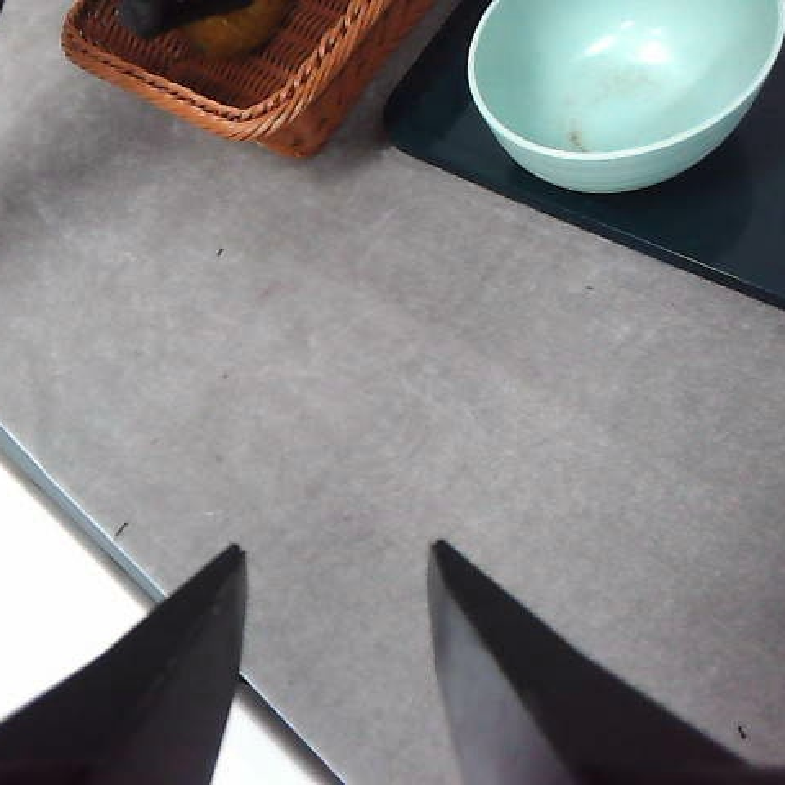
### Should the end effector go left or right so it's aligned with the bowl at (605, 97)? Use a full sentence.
Relative to my fingers, the bowl at (605, 97) is on my right.

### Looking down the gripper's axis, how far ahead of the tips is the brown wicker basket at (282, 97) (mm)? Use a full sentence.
Looking down the gripper's axis, the fingertips are behind the brown wicker basket at (282, 97) by 270 millimetres.

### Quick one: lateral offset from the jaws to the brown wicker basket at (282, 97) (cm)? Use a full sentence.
Centering the tool tip on the brown wicker basket at (282, 97) calls for a sideways translation of 2.5 centimetres to the left.

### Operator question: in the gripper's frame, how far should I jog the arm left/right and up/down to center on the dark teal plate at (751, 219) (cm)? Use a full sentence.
To line the gripper up with the dark teal plate at (751, 219) in its own frame, it should move 17.3 centimetres to the right and 2.7 centimetres up.

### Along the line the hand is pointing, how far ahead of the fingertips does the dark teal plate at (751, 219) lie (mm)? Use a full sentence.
Counting only the direction the gripper points, the dark teal plate at (751, 219) is ahead of the jaw tips by 209 millimetres.

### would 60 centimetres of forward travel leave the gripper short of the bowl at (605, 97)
no

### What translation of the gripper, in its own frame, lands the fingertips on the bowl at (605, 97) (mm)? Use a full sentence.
The TCP reaches the bowl at (605, 97) after a tool-frame translation of 129 millimetres to the right, 75 millimetres up and 275 millimetres forward.

